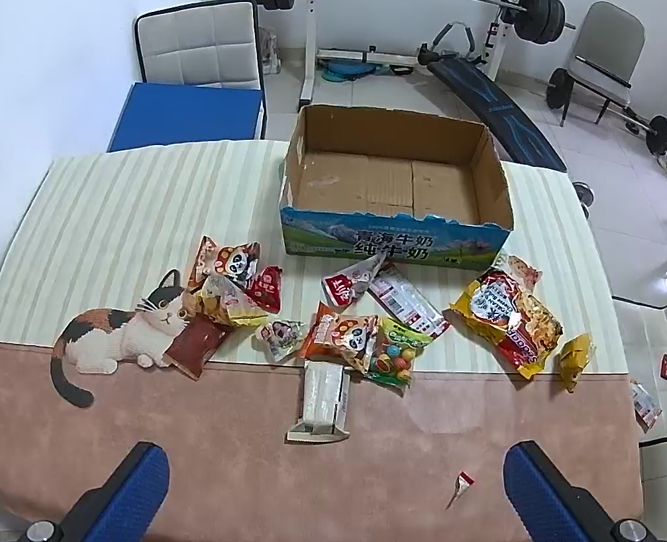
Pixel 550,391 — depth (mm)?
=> 369 mm
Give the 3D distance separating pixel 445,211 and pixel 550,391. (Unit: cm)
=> 24.7 cm
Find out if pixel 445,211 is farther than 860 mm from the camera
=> no
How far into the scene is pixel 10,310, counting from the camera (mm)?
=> 409 mm
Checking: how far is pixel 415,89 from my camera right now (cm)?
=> 172.5 cm
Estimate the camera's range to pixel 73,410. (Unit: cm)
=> 34.4 cm
